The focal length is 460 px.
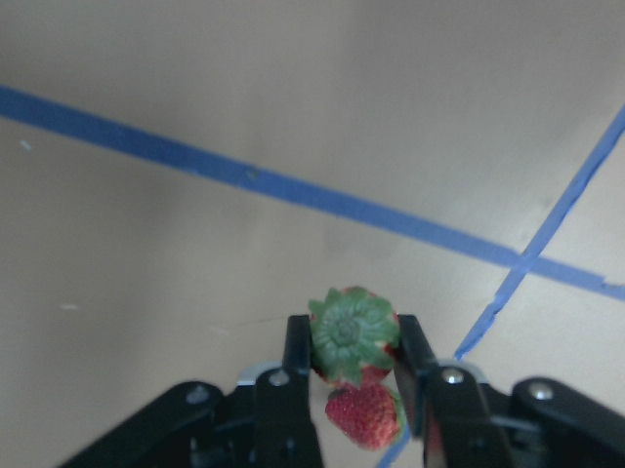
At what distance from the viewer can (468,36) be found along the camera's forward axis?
161 mm

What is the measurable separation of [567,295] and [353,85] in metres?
0.165

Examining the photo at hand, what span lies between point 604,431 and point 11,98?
7.05 inches

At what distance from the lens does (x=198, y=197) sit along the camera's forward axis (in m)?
0.169

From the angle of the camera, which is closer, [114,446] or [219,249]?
[114,446]

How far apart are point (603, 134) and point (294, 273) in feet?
0.471

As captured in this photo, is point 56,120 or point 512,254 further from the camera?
point 512,254

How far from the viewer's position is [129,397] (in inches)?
8.20

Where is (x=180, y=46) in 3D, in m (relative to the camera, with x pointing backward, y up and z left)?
(-0.143, 0.058, 0.044)

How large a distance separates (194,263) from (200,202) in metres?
0.027

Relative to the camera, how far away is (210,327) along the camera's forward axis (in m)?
0.198

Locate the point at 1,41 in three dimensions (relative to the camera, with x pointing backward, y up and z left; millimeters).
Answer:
(-132, 56, 93)

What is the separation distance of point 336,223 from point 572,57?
0.362ft

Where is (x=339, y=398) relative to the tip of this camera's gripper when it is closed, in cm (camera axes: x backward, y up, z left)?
(-6.9, -4.4, 0.2)

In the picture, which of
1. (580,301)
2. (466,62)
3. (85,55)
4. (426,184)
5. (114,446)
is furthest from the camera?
(580,301)

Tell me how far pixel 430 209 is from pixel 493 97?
50 mm

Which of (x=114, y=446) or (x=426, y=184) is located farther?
(x=426, y=184)

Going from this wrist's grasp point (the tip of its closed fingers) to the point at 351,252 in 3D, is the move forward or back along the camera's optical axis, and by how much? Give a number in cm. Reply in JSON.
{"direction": "forward", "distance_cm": 3.5}

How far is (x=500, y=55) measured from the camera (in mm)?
166

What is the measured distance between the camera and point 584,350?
265 mm

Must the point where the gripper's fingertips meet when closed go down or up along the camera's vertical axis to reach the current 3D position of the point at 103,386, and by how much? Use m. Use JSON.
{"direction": "down", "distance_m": 0.030}

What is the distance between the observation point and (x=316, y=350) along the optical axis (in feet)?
0.461

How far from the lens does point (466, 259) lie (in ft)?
0.691

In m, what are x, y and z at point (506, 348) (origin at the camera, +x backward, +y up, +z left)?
(-0.248, -0.063, -0.101)

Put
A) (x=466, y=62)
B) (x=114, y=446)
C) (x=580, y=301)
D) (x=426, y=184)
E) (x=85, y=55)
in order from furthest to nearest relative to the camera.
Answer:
(x=580, y=301) > (x=426, y=184) > (x=466, y=62) > (x=85, y=55) > (x=114, y=446)

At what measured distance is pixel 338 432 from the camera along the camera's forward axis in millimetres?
254

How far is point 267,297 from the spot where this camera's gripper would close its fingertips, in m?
0.052
